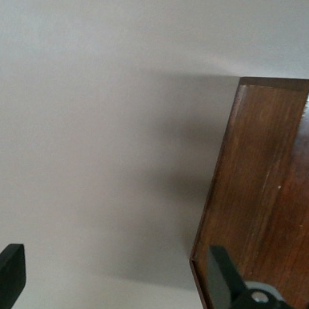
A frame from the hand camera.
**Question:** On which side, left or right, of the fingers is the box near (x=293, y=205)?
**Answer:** Right!

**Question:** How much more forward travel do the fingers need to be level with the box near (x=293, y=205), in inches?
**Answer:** Estimated 6.6in.

